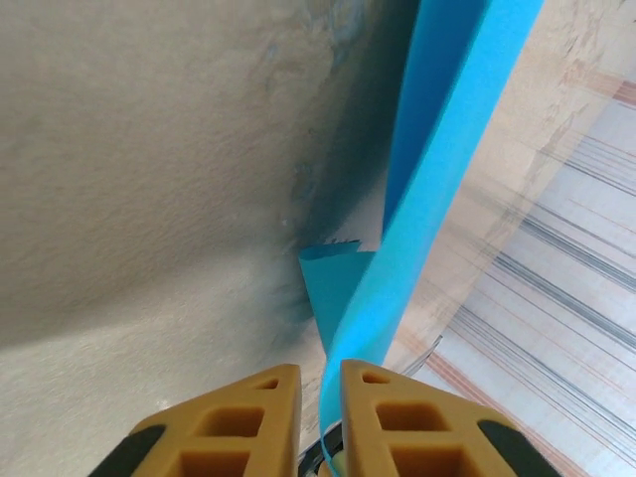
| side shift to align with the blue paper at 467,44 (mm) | 31 to the right |
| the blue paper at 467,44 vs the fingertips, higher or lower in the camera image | higher |
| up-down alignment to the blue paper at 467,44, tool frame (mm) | 73 up |
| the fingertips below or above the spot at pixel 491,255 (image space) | below |
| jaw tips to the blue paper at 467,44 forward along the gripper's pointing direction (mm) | 22 |
